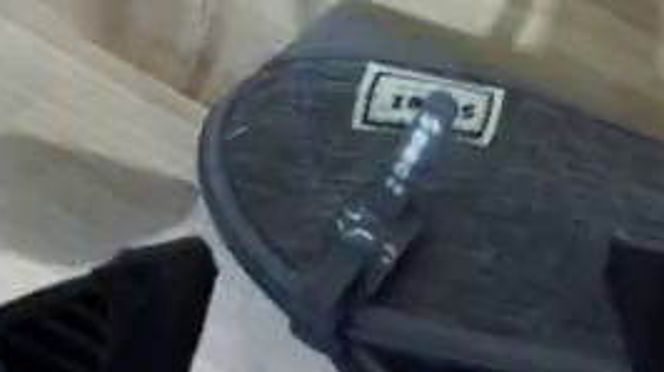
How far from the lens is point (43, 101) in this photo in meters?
0.316

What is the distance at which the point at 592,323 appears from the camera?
0.681ft

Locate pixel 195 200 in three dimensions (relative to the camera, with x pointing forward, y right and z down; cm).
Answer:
(31.5, -4.6, 0.5)

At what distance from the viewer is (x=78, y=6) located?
0.299 meters

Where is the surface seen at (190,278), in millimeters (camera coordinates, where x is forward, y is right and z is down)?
(182, -27, 18)

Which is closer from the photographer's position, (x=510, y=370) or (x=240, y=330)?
(x=510, y=370)

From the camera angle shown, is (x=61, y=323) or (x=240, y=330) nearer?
(x=61, y=323)

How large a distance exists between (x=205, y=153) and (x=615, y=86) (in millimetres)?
118

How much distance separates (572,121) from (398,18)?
6.2 centimetres

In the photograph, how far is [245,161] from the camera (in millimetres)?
232

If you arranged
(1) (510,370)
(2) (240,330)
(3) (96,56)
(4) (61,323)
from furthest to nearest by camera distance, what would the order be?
(2) (240,330) → (3) (96,56) → (1) (510,370) → (4) (61,323)

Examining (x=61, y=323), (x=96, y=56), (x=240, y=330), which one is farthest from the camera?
(x=240, y=330)

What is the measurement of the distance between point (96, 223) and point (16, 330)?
0.596 ft

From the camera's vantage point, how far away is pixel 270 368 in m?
0.334

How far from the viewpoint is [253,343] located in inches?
13.06

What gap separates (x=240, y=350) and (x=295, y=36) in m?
0.120

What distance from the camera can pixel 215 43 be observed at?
291mm

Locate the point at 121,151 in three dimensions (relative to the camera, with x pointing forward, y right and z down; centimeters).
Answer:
(31.6, -7.1, -1.2)

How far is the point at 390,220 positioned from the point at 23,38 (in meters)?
0.164

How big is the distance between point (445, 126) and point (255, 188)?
49 millimetres

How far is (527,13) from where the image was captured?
10.19 inches

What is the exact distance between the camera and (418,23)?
268 millimetres
